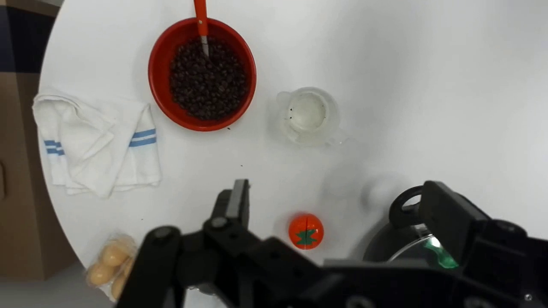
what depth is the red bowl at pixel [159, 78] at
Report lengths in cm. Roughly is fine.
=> Maybe 48 cm.
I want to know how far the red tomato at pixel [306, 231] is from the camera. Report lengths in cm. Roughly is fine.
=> The camera is 53 cm from the red tomato at pixel [306, 231].
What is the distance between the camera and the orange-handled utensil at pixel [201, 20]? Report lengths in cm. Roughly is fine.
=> It's about 43 cm away.
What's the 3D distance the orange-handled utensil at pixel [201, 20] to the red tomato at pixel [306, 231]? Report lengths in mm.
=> Roughly 364 mm.
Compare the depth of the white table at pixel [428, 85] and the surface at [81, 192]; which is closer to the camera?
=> That's the white table at pixel [428, 85].
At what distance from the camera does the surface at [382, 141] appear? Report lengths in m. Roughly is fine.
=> Roughly 0.52 m from the viewpoint.
